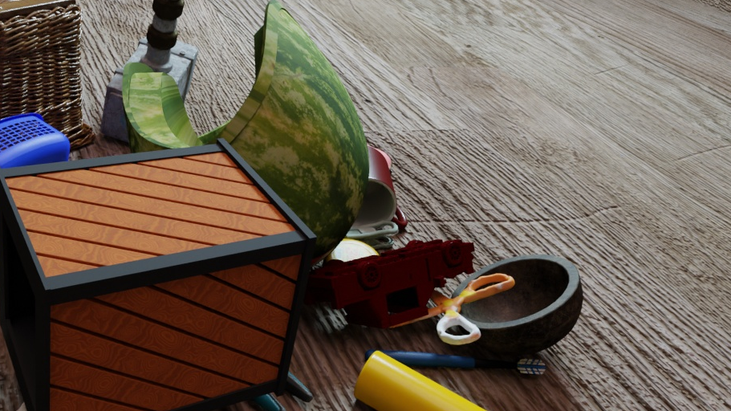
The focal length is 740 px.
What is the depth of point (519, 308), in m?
0.667
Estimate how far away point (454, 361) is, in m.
0.660
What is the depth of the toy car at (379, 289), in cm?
69.6
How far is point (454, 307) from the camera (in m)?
0.682
